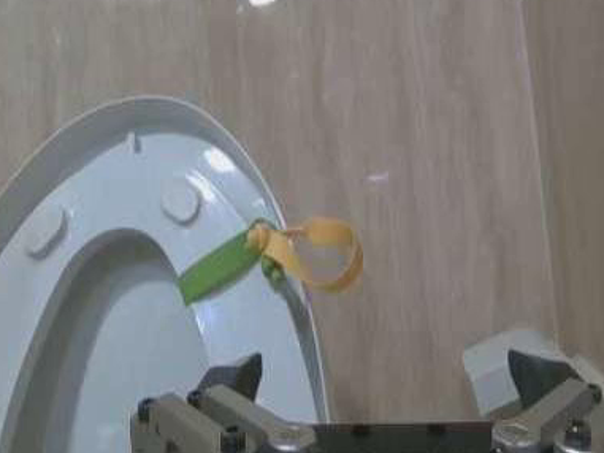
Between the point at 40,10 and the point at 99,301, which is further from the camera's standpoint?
the point at 40,10

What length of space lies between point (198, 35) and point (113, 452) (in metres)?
0.449

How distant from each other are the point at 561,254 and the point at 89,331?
1.855 feet

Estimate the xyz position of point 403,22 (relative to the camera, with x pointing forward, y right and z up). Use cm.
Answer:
(71.2, 14.6, 21.7)

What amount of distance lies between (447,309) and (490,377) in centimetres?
13.4

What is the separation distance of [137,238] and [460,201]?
0.415m

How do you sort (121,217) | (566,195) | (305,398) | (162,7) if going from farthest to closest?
(162,7) > (566,195) > (121,217) > (305,398)

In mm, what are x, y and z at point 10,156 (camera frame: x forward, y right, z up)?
(807, -420, 78)

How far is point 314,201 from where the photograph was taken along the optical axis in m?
0.727

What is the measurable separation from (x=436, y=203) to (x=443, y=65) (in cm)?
14.6

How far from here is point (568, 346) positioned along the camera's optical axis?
2.116ft

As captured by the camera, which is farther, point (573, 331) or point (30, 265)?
point (573, 331)

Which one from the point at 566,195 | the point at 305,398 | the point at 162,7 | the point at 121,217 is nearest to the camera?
the point at 305,398

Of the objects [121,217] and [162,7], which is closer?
[121,217]

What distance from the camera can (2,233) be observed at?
54.0cm

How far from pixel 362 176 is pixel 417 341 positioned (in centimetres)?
18.6

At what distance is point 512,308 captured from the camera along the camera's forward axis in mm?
662

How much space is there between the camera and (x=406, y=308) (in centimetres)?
69.3

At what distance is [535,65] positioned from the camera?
67.6 centimetres

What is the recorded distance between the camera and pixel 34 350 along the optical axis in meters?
0.490

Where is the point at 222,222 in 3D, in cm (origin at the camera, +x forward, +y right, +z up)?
(45.3, -6.5, 0.3)

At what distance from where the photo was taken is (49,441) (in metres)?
0.508

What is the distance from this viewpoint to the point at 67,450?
51.2 cm
